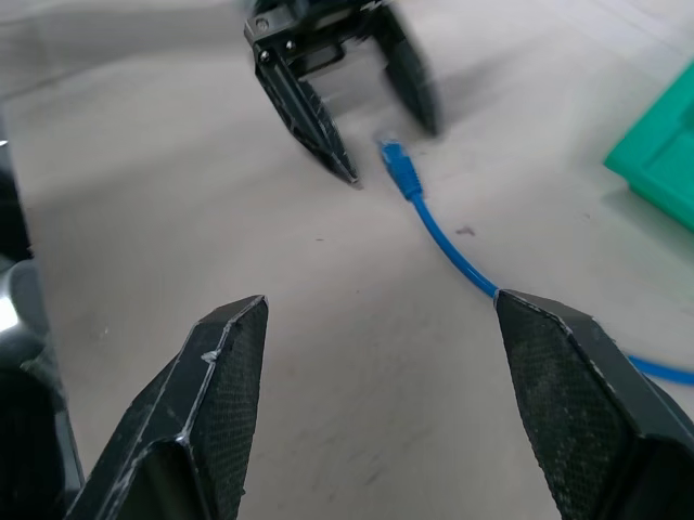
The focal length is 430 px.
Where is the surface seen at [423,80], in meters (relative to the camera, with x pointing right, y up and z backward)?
(0.042, 0.092, -0.219)

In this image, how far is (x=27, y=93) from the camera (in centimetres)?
25.6

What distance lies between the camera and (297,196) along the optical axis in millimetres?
203

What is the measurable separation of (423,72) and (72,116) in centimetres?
20.0

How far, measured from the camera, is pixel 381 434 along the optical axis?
139mm

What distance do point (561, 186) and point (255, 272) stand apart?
15.0 centimetres

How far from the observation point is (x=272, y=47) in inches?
7.98

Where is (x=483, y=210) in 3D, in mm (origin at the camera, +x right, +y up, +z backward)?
(66, 23, -199)

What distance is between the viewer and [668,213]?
0.639 feet

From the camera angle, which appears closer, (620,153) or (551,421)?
(551,421)

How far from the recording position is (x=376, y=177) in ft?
0.687

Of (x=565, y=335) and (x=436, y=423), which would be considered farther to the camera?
(x=436, y=423)

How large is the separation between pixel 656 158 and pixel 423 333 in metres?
0.132

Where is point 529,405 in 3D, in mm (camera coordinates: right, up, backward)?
(37, -29, -84)

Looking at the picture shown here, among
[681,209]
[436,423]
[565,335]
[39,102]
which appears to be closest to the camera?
[565,335]

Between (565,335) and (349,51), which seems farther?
(349,51)

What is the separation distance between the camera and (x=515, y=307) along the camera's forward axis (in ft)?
0.300

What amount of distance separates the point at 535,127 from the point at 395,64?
0.267ft

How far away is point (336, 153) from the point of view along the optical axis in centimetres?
20.4

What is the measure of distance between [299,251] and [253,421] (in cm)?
11.0

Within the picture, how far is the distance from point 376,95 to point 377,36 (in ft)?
0.099

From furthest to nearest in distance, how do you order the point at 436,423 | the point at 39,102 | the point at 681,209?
the point at 39,102, the point at 681,209, the point at 436,423

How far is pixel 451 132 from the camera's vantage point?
22.4cm
